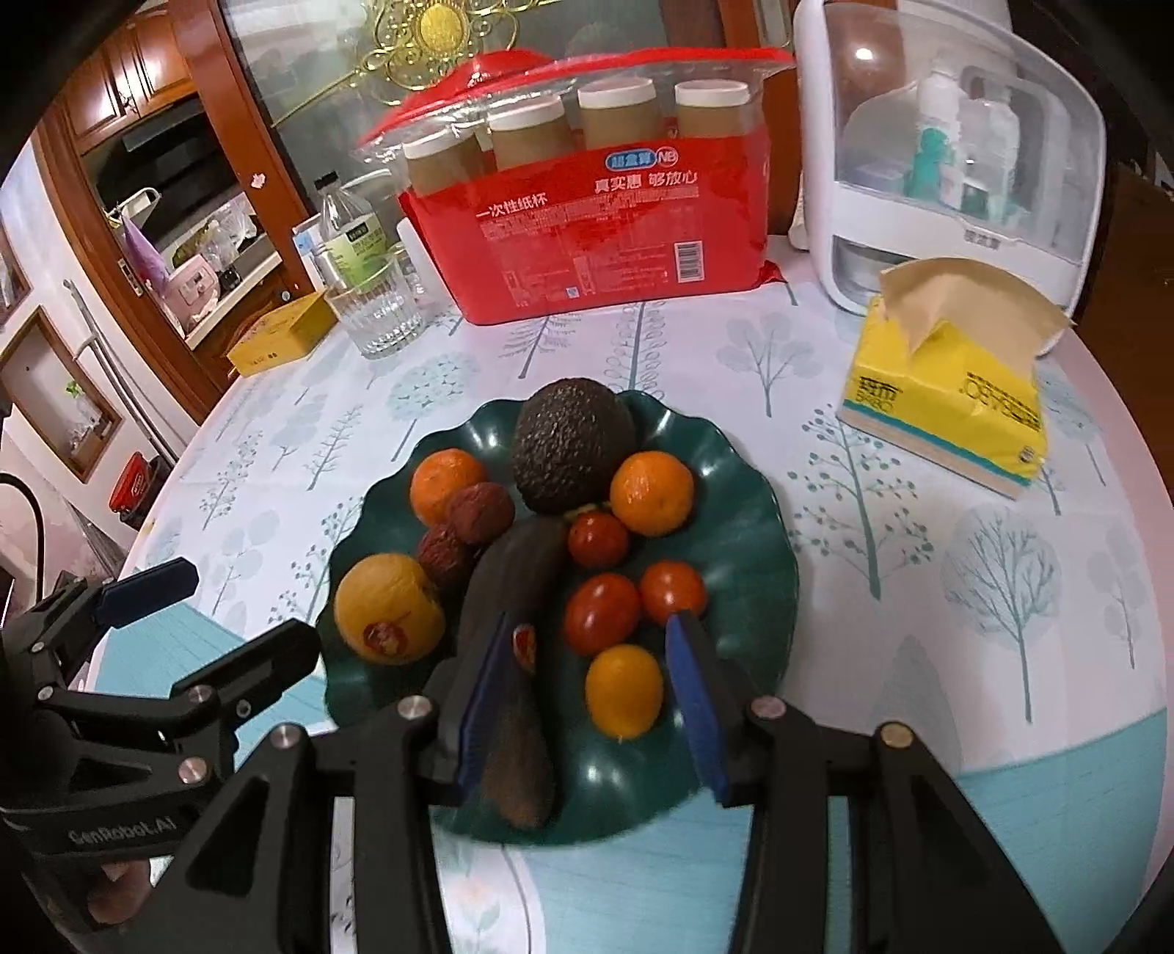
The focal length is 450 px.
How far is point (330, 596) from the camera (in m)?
0.219
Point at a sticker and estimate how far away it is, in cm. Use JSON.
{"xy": [387, 640], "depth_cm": 17.8}
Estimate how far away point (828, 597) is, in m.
0.189
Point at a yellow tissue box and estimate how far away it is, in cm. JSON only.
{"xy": [946, 388], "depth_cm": 17.8}
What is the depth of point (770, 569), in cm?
18.2
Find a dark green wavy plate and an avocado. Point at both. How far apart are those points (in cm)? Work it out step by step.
Dark green wavy plate: pixel (763, 565), depth ≈ 18.5 cm
Avocado: pixel (573, 452), depth ≈ 20.9 cm
Difference in the image plane ≈ 9.8 cm
Depth difference = 20.9 − 18.5 = 2.4 cm
Total distance = √(difference in the image plane² + depth difference²) = √(9.8² + 2.4²) = 10.1 cm
